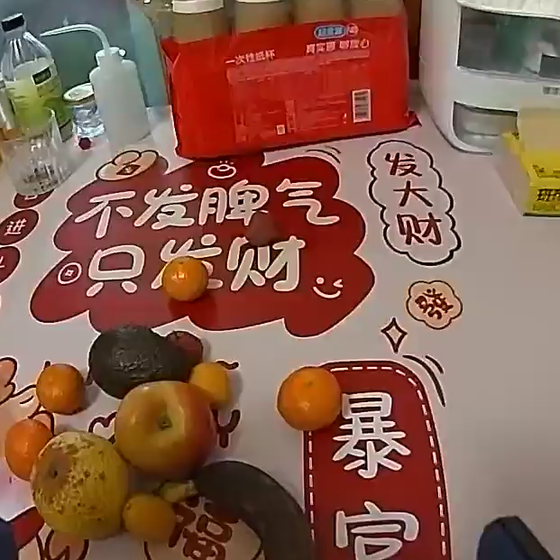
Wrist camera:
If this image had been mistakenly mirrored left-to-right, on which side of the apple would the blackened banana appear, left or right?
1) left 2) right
1) left

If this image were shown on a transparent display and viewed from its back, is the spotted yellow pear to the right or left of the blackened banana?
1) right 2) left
1) right

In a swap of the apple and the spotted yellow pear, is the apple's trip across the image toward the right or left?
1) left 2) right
1) left

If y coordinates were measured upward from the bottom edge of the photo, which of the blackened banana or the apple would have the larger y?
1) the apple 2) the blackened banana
1) the apple

